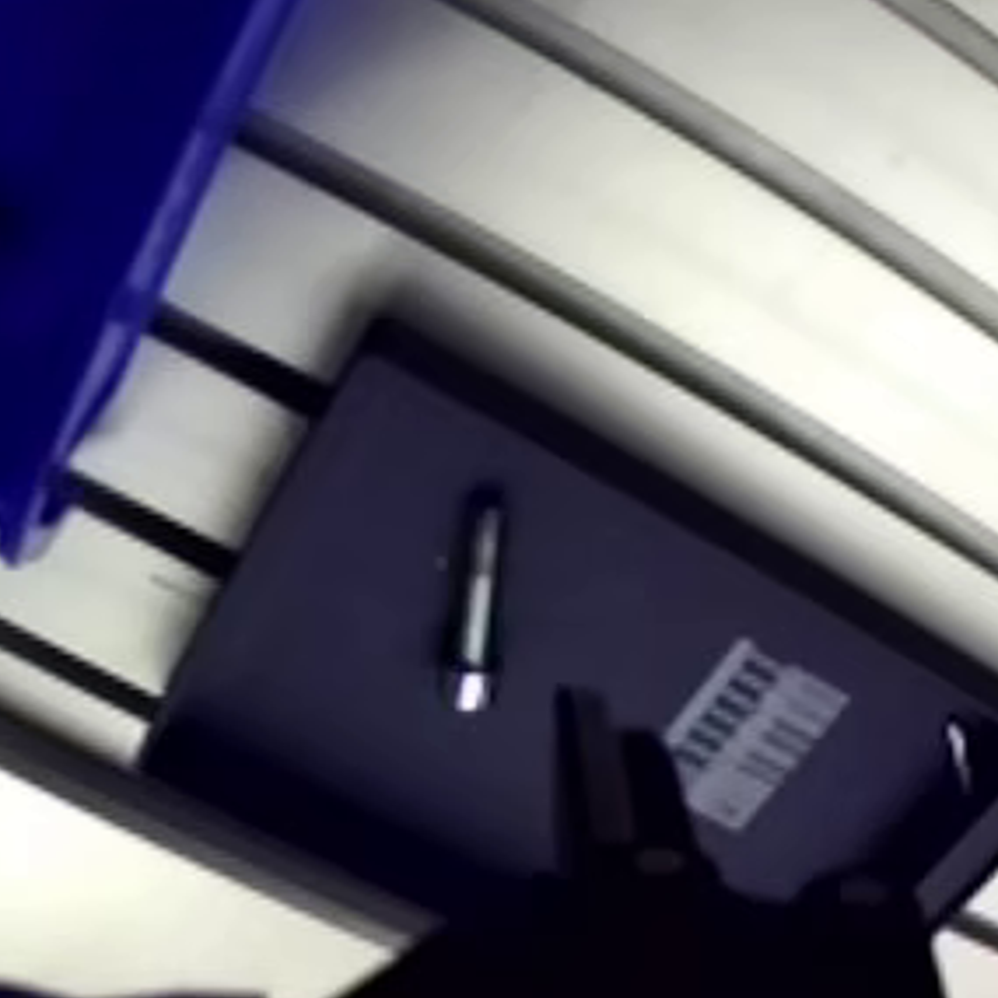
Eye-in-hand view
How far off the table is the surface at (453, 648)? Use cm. approximately 1.7 centimetres
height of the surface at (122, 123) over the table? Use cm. approximately 0.0 centimetres
